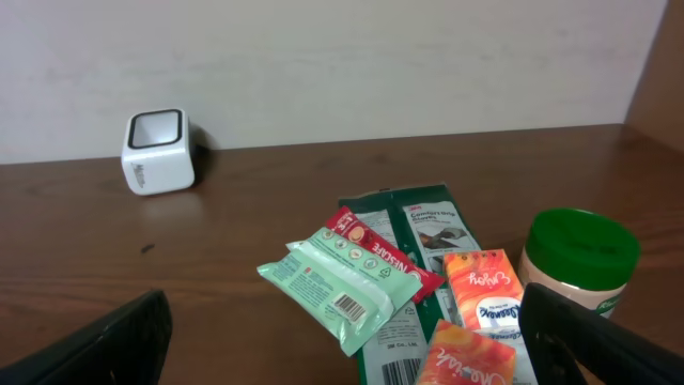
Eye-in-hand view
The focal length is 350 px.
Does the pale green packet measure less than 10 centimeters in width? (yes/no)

Yes

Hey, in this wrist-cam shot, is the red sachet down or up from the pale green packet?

Up

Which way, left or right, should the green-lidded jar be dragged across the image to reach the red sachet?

Left

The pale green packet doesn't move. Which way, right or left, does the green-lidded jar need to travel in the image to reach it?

Left

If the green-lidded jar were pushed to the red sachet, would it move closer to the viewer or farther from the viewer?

Farther

